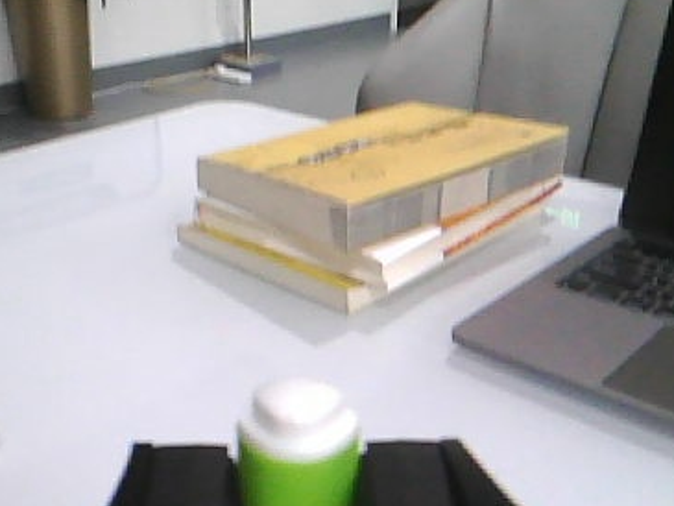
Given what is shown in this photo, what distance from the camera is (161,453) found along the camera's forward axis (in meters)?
0.110

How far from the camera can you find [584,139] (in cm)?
103.1

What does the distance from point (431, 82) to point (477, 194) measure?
482mm

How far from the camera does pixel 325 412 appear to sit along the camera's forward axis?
0.108 m

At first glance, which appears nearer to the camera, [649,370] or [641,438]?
[641,438]

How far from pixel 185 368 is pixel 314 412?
1.204 ft

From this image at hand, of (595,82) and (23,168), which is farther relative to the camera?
(595,82)

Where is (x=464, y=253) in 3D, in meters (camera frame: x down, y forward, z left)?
(0.001, 0.593, -0.082)

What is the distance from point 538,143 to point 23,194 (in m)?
0.383

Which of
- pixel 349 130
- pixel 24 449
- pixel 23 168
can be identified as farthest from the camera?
pixel 23 168

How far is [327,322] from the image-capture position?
511 mm

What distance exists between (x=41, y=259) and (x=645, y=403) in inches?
14.64

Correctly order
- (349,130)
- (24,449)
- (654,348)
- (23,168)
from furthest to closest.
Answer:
(23,168)
(349,130)
(654,348)
(24,449)

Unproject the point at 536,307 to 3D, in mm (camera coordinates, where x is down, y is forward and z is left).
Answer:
(30, 514, -110)

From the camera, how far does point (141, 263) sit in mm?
578

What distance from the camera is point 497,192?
589mm

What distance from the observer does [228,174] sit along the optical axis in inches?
22.42

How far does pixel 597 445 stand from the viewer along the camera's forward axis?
1.358ft

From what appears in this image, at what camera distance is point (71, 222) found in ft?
2.101

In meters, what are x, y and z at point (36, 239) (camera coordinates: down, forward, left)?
(-0.010, 0.612, 0.206)

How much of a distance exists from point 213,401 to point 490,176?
0.240 metres

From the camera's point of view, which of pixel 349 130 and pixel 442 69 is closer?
pixel 349 130

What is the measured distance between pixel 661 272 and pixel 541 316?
101 millimetres
